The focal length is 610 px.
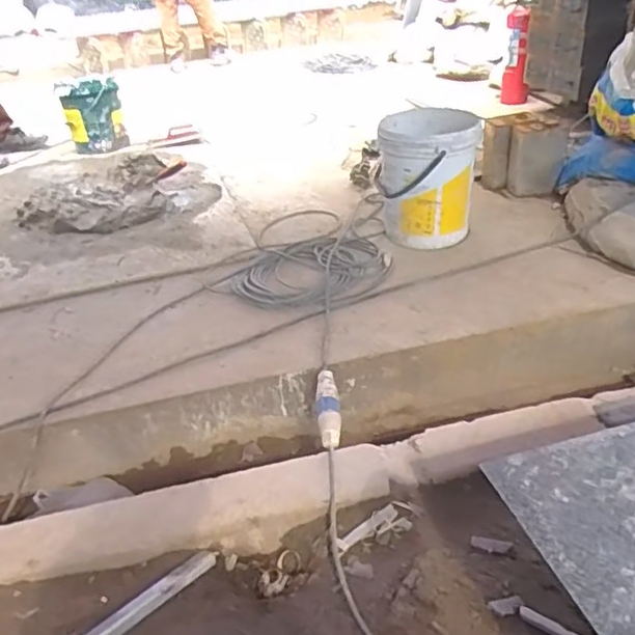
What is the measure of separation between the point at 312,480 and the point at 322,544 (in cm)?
10.9

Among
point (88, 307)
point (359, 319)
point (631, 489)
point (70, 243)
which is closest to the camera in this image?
point (631, 489)

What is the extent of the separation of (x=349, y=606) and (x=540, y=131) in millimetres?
1777

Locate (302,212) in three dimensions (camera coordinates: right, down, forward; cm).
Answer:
(-5.6, -39.0, 226.5)

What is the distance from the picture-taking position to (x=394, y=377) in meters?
1.509

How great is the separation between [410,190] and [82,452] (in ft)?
3.761

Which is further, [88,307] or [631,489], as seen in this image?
[88,307]

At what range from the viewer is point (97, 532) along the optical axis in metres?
1.051

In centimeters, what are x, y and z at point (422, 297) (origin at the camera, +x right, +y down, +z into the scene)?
(28.7, -5.5, 166.4)

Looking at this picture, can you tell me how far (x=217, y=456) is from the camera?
4.978ft

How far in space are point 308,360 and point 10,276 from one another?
1.096 metres

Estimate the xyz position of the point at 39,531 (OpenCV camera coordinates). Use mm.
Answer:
(-479, 370, 1056)

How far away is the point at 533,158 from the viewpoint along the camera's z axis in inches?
84.77

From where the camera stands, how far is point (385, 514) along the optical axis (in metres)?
1.069

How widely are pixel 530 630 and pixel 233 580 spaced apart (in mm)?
476

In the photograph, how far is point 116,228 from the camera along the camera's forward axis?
7.359 feet

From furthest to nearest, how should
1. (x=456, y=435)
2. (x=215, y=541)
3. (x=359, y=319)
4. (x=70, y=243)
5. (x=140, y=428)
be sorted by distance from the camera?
(x=70, y=243) → (x=359, y=319) → (x=140, y=428) → (x=456, y=435) → (x=215, y=541)

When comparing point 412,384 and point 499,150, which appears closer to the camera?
point 412,384

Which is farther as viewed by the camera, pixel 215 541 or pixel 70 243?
pixel 70 243

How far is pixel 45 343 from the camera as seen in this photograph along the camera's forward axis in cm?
163.8

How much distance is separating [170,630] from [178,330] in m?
0.849

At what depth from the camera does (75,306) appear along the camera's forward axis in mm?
1785

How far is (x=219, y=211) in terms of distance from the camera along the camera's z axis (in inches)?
90.49
